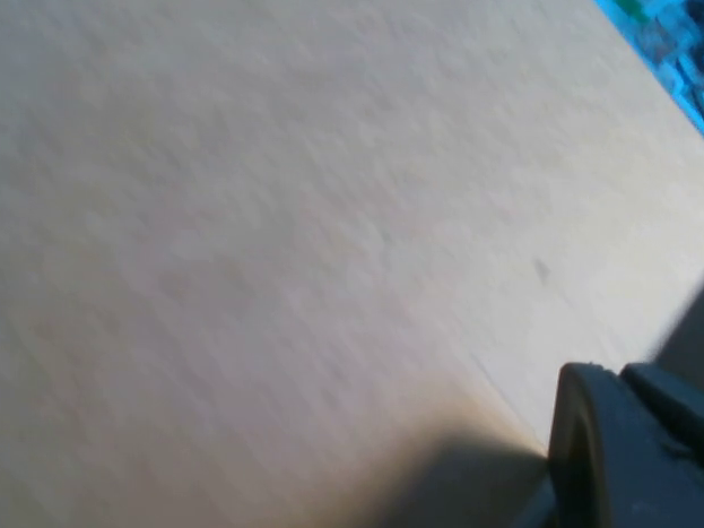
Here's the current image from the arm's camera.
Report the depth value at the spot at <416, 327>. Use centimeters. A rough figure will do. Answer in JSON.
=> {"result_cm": 14}
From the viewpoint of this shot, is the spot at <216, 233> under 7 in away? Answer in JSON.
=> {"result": true}
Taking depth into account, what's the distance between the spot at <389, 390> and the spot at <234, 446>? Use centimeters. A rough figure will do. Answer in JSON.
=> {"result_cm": 3}
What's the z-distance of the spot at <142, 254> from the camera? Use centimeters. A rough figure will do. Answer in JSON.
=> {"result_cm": 12}
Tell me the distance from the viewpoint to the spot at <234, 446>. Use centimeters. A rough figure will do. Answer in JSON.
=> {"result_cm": 11}
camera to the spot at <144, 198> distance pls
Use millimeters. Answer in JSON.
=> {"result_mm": 127}
